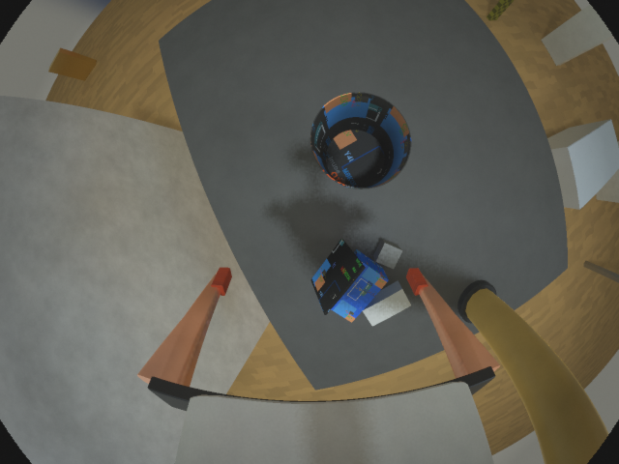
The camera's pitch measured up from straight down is 14°.
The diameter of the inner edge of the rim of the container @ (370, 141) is 10.2 cm.
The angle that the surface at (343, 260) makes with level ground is 64°.
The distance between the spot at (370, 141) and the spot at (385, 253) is 18.2 cm.
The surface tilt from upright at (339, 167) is 90°.
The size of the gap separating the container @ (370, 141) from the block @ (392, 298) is 17.4 cm.
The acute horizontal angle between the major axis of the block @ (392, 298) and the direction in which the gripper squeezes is 34°.
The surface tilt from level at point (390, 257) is 0°.
